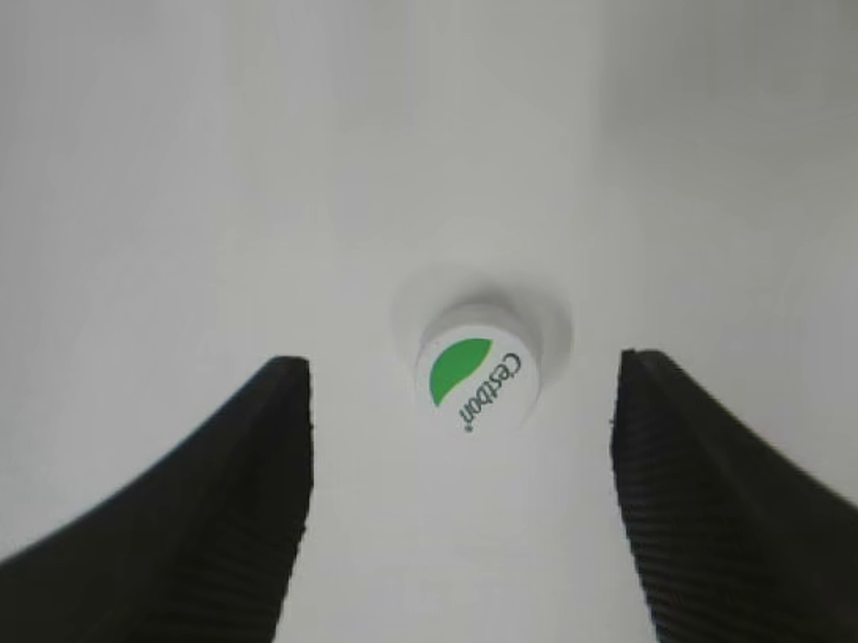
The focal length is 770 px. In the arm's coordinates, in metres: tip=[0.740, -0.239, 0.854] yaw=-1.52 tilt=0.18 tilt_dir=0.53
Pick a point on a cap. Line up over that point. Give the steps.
Cap: at (478, 369)
Spot straight below the gripper: (488, 245)
Offset right in the image: about -0.001 m
Offset up in the image: about -0.027 m
Image right, in the arm's axes = (cos(yaw), sin(yaw)) = (cos(-1.52), sin(-1.52)) = (0.051, -0.999)
Image up, in the arm's axes = (-sin(yaw), cos(yaw)) = (0.999, 0.051)
Move = offset right * image right + offset up * image up = -0.001 * (0.051, -0.999) + (-0.027) * (0.999, 0.051) = (-0.027, 0.000) m
Goal = tip + move = (0.740, -0.239) + (-0.027, 0.000) = (0.713, -0.239) m
Length of the move = sqrt((-0.027)^2 + 0.000^2) = 0.027 m
Already lined up (within 0.02 m)? 0.027 >= 0.02, so no
